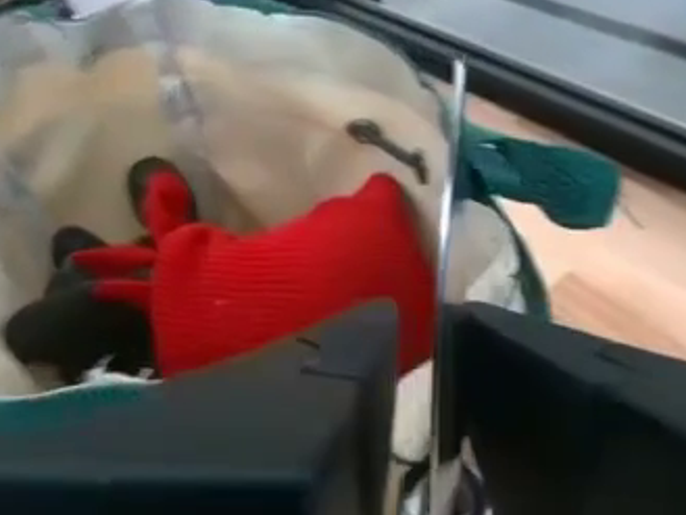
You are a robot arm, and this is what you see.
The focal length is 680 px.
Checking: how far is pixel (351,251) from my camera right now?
17.4 centimetres.
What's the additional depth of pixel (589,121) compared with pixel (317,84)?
14.4 centimetres.
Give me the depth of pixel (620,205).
30.7 centimetres.
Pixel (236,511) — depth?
3.5 centimetres.
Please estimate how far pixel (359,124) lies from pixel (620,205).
17.3 centimetres.
